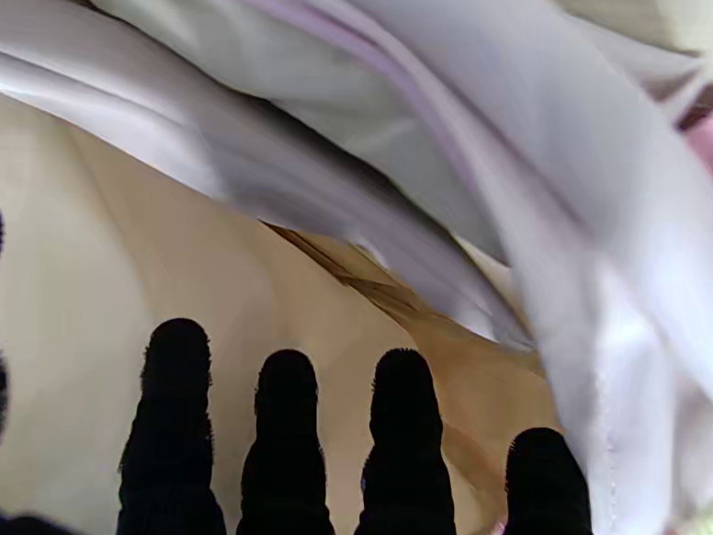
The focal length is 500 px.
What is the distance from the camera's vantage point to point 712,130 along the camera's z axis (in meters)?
0.12

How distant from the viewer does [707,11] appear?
94 mm

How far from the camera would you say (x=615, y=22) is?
0.341 feet

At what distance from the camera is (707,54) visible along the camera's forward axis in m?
0.10

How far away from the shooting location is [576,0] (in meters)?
0.10
